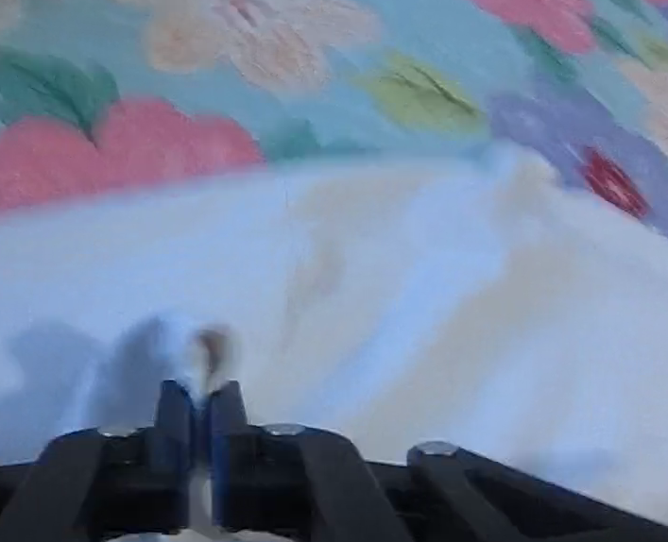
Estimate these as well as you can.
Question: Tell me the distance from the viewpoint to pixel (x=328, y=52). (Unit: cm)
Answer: 35 cm

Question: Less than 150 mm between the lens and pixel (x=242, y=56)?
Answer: No

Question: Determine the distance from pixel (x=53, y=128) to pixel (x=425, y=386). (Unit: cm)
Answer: 17 cm

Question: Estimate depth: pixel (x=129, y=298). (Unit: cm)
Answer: 21 cm

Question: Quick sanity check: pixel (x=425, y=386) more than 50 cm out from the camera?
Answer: No

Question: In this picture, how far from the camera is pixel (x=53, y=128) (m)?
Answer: 0.26 m

